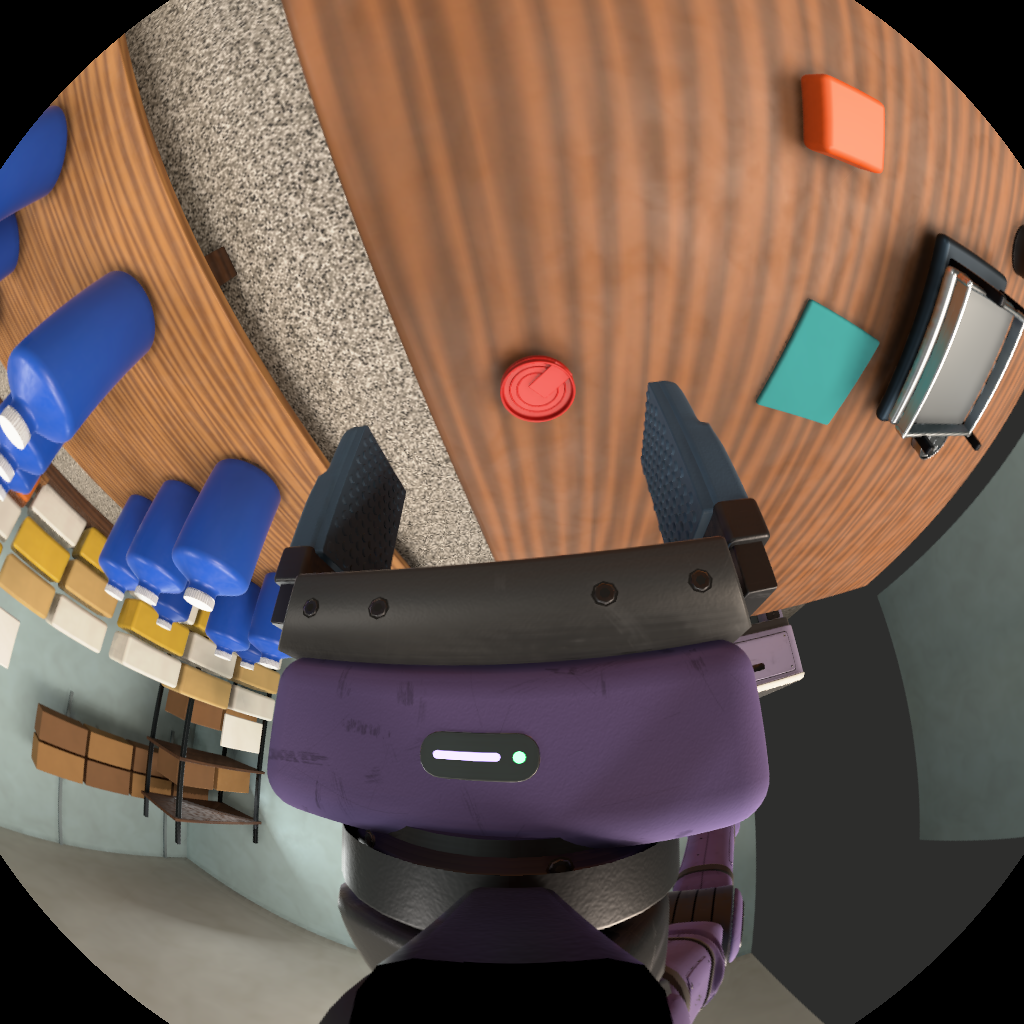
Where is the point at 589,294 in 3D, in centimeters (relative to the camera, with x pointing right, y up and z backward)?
(4.3, 12.0, -17.8)

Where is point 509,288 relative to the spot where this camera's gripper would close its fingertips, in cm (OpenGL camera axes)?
(-0.1, 9.6, -4.7)

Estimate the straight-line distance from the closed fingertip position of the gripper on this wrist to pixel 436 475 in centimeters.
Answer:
137.8

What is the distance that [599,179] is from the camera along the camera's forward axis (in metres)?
0.125

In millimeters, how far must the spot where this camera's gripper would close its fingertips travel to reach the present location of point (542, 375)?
98

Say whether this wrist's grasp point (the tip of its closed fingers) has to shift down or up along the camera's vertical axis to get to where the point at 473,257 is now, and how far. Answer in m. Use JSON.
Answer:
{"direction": "up", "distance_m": 0.107}

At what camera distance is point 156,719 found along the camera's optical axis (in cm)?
214.9

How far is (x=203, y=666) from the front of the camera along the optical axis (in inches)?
93.83

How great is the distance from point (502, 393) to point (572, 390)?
0.140ft

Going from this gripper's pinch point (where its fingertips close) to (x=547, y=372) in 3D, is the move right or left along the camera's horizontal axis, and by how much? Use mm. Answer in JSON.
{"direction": "right", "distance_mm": 21}

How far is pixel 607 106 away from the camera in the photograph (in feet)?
0.301

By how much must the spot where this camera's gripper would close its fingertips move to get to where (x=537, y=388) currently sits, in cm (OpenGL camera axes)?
(1.6, 4.9, -8.6)

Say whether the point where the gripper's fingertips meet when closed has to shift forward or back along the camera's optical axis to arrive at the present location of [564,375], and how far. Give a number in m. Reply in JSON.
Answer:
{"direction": "forward", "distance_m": 0.078}

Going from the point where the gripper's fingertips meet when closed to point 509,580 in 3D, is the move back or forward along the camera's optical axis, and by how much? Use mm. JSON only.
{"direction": "back", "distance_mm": 62}

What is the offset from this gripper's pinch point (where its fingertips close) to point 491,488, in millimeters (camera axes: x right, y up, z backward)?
(-17, -5, -182)

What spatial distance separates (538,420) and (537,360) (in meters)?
0.044

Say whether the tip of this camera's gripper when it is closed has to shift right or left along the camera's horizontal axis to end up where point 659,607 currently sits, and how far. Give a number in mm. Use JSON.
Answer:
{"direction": "right", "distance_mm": 26}

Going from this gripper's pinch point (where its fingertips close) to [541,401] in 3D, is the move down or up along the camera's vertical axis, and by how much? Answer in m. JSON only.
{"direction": "up", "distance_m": 0.044}

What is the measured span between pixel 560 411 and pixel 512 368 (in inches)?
1.73

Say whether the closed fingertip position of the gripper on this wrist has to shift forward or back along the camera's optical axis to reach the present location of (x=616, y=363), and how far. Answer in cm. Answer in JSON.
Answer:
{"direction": "forward", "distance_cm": 8.5}
